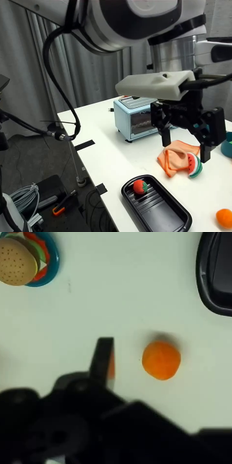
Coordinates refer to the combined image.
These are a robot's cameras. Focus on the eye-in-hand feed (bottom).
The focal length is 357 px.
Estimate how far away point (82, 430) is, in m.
0.114
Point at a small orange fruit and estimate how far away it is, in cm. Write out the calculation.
Location: (161, 360)
Endpoints: (144, 351), (178, 368)
Span in pixels = √((178 − 144)² + (368 − 351)²) = 38 px
Real span ≈ 5.4 cm
Depth = focal length × real span ÷ span in pixels = 357 × 5.4 ÷ 38 = 50.7 cm
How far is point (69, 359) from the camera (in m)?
0.585
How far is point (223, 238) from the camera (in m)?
0.469
